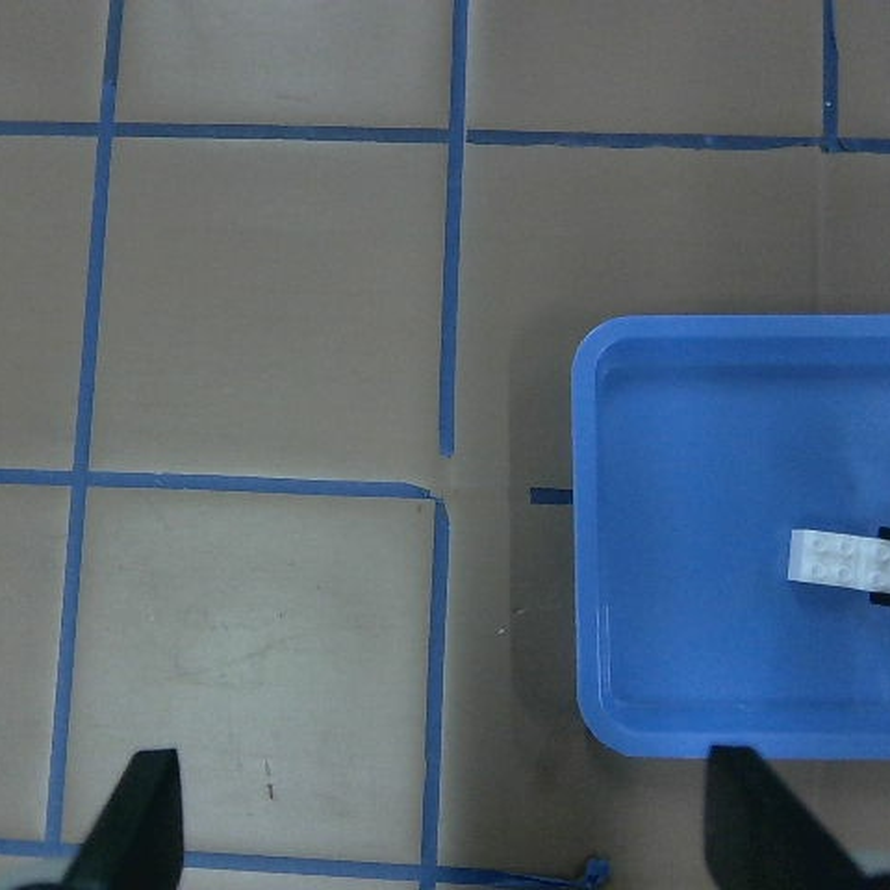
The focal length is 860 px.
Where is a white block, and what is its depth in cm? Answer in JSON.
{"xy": [824, 557], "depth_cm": 52.2}
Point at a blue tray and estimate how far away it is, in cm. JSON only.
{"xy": [729, 434], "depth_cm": 54.9}
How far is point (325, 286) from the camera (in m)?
0.58
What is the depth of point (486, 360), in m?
0.57
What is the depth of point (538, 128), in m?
0.58
